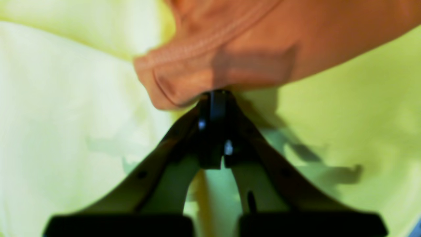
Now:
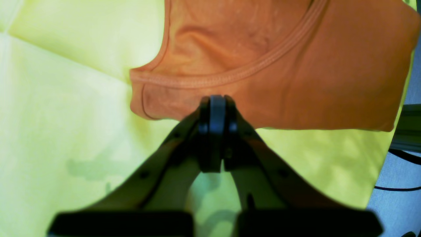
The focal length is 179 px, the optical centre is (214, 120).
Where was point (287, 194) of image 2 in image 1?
on the gripper
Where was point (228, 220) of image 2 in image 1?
hidden
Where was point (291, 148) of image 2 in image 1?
[355, 141]
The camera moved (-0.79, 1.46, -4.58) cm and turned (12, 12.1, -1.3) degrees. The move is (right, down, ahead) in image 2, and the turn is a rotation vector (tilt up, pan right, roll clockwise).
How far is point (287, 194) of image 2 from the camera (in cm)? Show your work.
In image 1: it moves with the camera, so can't triangulate
Estimated depth ≈ 5.5 cm
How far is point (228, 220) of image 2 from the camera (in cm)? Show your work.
In image 1: hidden, so can't triangulate
Estimated depth ≈ 17.0 cm
